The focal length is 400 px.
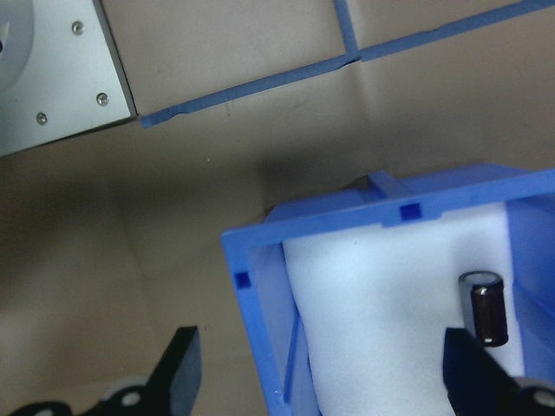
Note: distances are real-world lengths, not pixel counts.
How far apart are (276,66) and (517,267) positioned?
0.243m

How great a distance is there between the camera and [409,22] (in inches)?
12.33

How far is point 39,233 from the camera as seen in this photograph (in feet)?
1.232

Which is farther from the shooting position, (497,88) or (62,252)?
(62,252)

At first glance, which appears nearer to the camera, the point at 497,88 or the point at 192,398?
the point at 192,398

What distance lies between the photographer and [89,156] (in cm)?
35.8

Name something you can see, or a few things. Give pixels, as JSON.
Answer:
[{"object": "battery box", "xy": [259, 285]}]

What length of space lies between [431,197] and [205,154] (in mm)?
209

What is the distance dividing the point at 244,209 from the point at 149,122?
11.1 cm

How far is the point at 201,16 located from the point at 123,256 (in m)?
0.221

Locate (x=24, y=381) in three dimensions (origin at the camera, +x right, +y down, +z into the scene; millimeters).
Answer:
(-260, 176, 405)

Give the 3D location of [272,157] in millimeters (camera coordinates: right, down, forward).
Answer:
(-7, -44, 343)

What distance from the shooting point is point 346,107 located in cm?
32.9

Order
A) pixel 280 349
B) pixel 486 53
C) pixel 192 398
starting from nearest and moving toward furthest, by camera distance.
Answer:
pixel 192 398 < pixel 280 349 < pixel 486 53

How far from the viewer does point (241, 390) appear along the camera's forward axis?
1.252 ft

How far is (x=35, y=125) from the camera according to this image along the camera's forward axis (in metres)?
0.344

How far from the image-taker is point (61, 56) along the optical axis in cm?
33.0

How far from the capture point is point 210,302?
0.369 metres
